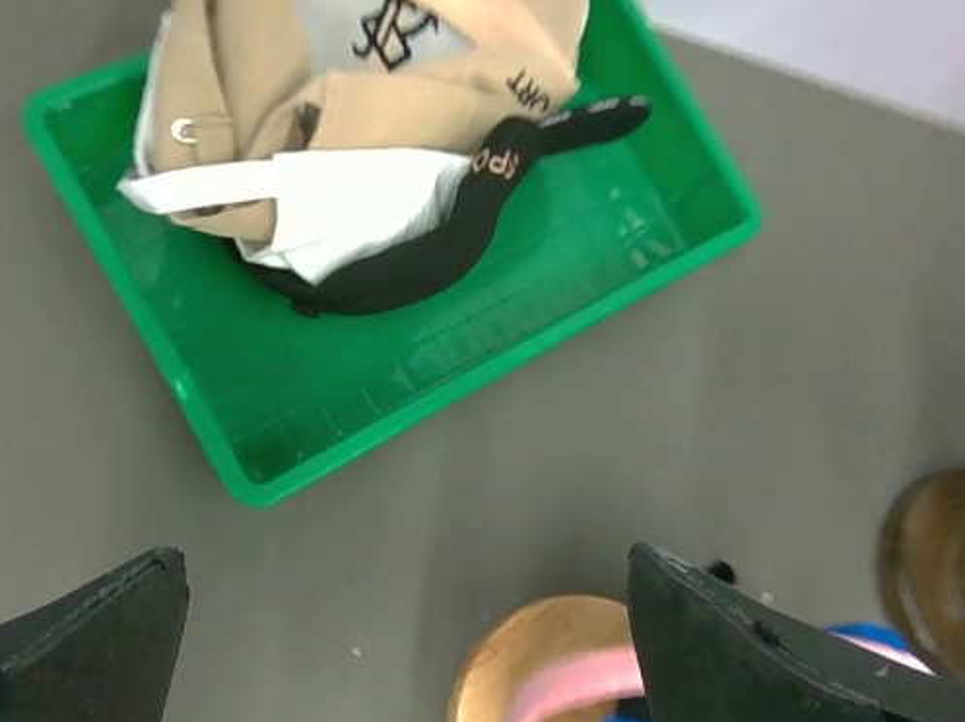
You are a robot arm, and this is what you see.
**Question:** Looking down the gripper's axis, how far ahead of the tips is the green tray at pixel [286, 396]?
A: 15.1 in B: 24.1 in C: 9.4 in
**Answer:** C: 9.4 in

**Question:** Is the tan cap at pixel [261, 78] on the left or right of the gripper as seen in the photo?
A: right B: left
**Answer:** B: left

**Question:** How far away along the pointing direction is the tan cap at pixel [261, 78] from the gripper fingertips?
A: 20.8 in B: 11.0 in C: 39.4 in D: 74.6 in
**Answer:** B: 11.0 in

